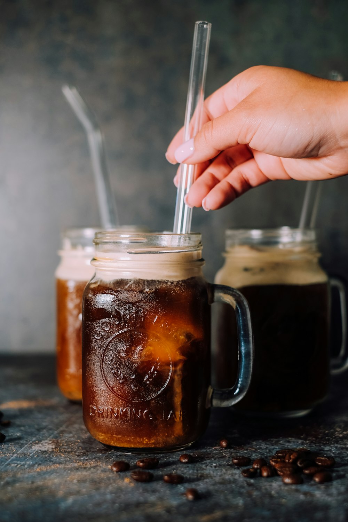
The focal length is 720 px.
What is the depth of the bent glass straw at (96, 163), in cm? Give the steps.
Endpoints: (75, 87), (115, 227)
Actual size ≈ 11.7 cm
Size in the image = √((115 − 75)² + (227 − 87)²) = 146 px
Depth = focal length × actual size / size in the image = 720 × 11.7 / 146 = 57.7 cm
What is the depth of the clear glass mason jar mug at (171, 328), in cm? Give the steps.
Endpoints: (167, 232), (167, 451)
Actual size ≈ 12.4 cm
Size in the image = 451 − 232 = 219 px
Depth = focal length × actual size / size in the image = 720 × 12.4 / 219 = 40.8 cm
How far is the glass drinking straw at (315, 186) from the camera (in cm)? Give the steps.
Endpoints: (336, 71), (305, 229)
Actual size ≈ 12.0 cm
Size in the image = √((336 − 305)² + (229 − 71)²) = 161 px
Depth = focal length × actual size / size in the image = 720 × 12.0 / 161 = 53.7 cm
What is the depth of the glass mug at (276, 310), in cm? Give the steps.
Endpoints: (273, 228), (273, 417)
Actual size ≈ 12.7 cm
Size in the image = 417 − 228 = 189 px
Depth = focal length × actual size / size in the image = 720 × 12.7 / 189 = 48.4 cm
